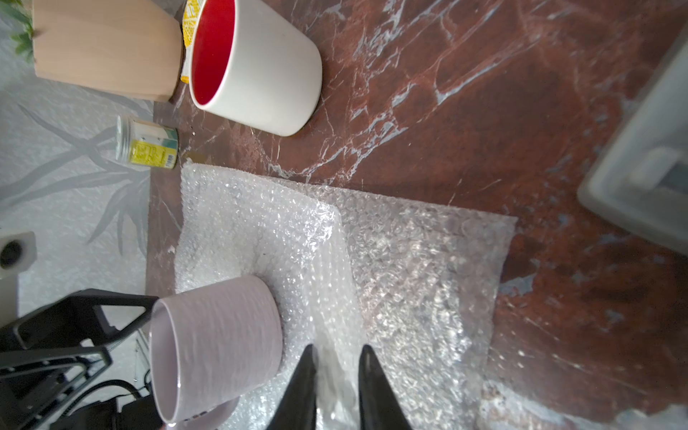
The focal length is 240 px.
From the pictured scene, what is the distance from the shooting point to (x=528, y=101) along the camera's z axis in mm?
118

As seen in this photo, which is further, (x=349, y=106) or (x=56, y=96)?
(x=56, y=96)

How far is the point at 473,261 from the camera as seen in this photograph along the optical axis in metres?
0.131

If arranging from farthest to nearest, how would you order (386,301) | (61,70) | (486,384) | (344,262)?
(61,70) → (344,262) → (386,301) → (486,384)

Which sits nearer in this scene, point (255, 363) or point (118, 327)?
point (255, 363)

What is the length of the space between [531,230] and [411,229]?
6.0cm

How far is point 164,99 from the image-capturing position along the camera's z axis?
1.682 ft

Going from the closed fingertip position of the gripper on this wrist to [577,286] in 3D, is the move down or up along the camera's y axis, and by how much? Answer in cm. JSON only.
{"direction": "up", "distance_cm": 2.2}

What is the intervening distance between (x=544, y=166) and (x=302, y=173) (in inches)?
6.85

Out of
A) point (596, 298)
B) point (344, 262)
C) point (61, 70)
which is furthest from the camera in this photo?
point (61, 70)

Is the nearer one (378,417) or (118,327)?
(378,417)

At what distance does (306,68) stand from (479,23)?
4.67 inches

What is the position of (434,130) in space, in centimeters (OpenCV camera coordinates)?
(6.0, -4.9, 14.7)

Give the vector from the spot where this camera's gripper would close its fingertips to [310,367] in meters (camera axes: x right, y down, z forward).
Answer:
(-0.009, -0.004, -0.015)

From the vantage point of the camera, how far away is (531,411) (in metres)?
0.114

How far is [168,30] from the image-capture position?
0.453 meters

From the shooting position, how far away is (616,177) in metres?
0.082

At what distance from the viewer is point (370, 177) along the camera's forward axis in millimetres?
177

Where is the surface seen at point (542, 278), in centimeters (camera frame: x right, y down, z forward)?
(9.7, 2.7, 11.3)

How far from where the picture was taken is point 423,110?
0.153 meters

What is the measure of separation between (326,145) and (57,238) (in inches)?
29.27

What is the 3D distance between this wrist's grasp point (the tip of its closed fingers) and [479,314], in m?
0.083

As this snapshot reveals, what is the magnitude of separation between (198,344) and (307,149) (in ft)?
0.566

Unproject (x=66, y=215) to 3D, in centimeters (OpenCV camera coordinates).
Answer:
(-64.1, -0.2, 57.3)

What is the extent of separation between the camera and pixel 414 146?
0.510ft

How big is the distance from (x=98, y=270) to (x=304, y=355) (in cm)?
80.6

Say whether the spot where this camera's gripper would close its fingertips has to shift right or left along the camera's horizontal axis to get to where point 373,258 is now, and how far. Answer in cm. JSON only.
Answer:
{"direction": "right", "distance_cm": 2.6}
